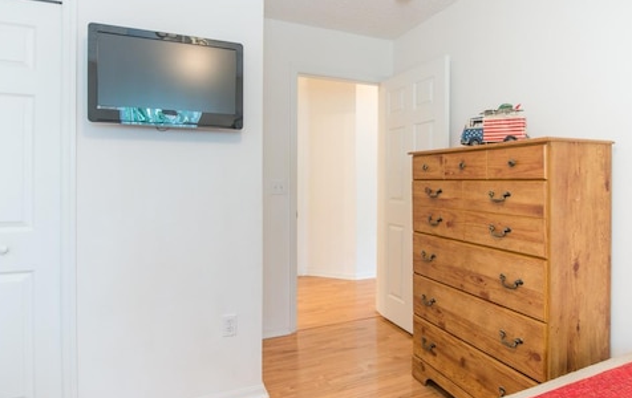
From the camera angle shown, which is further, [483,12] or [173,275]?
[483,12]

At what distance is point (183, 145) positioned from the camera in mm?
1960

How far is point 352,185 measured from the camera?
15.6ft

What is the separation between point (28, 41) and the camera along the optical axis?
5.60ft

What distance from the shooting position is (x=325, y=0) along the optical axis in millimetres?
2573

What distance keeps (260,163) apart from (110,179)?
74cm

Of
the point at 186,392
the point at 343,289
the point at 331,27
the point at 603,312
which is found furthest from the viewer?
the point at 343,289

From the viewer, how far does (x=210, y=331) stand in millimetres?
2037

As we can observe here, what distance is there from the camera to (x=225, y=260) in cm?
205

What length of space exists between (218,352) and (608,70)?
2361mm

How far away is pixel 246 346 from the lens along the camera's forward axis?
2107 mm

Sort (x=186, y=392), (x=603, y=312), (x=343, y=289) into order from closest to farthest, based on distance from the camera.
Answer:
(x=603, y=312)
(x=186, y=392)
(x=343, y=289)

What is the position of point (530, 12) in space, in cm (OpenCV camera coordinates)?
(119, -104, 204)

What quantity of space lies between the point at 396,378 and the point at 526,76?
76.3 inches

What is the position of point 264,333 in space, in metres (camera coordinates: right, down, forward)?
(-0.39, 1.04, 2.96)

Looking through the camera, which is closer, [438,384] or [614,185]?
[614,185]

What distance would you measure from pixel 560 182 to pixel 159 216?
1833 mm

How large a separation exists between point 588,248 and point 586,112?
2.21 feet

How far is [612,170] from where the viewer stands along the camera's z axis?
1661mm

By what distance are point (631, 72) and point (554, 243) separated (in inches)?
33.2

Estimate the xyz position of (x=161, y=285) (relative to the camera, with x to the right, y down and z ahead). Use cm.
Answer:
(-78, 44, 194)

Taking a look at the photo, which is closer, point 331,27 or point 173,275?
point 173,275

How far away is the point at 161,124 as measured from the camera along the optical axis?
5.95ft
